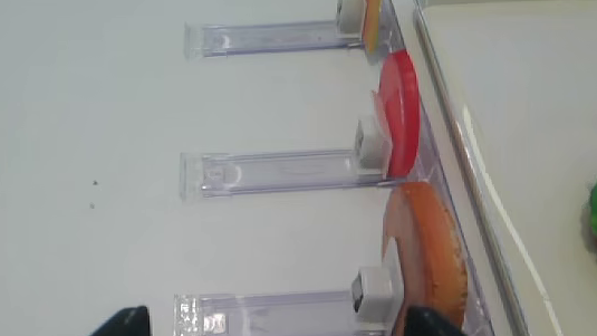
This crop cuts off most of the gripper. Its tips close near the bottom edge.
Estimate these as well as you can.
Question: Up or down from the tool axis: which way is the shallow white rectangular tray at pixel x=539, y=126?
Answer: Go down.

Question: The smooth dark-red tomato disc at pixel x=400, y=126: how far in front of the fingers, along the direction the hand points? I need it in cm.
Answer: It's 23.0 cm.

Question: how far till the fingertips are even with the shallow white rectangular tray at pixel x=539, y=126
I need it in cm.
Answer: Roughly 30.4 cm ahead of the tips.

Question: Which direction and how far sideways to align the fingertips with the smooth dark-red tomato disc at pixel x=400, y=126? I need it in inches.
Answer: Roughly 3.2 in right.

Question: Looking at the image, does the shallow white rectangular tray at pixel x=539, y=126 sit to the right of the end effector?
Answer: Yep.

